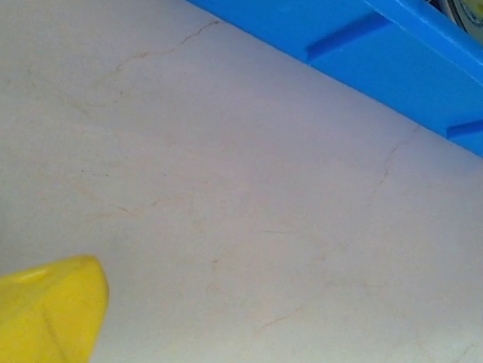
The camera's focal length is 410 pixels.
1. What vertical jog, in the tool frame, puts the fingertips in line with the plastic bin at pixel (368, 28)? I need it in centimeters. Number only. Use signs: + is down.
-2.4
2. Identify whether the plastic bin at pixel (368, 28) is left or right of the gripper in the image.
right
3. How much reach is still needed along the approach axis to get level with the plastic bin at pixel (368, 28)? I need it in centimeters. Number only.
14.1
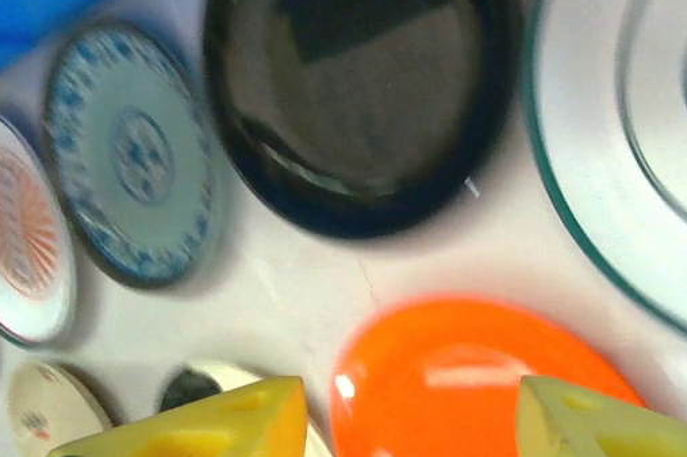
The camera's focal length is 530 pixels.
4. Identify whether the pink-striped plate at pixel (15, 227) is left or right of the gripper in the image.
left
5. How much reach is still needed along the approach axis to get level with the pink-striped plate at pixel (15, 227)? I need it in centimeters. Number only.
27.1
